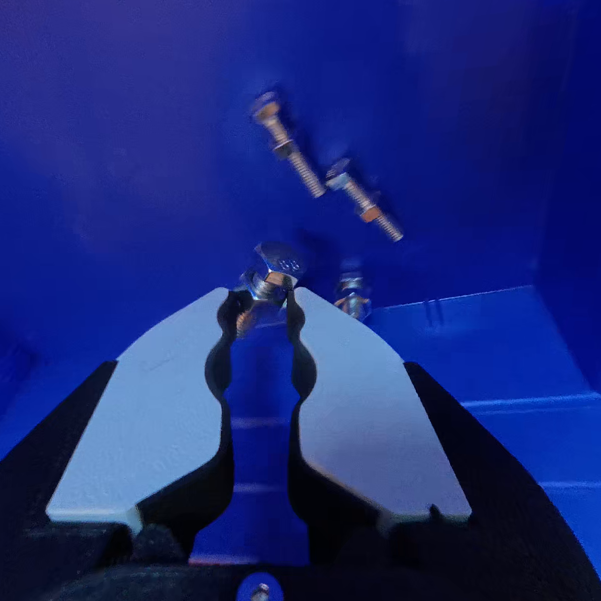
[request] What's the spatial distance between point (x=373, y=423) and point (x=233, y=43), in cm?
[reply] 10 cm
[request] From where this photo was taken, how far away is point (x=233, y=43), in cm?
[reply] 11 cm
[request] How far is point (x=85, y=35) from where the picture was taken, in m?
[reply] 0.11 m
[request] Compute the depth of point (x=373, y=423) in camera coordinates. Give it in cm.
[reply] 8 cm
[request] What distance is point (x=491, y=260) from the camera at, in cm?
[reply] 16 cm
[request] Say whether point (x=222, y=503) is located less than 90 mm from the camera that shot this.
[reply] yes
